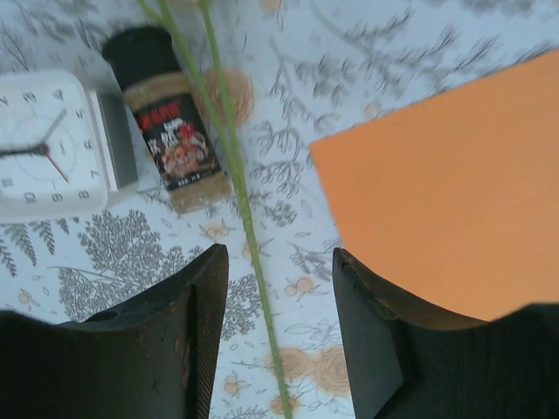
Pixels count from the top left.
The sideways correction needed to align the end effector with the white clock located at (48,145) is 14 cm to the left.
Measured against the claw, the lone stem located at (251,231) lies left.
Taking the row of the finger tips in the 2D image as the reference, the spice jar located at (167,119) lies above it.
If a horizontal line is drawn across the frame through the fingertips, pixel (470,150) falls above it.
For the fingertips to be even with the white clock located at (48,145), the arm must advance 8 cm.
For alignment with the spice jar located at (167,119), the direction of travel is left.
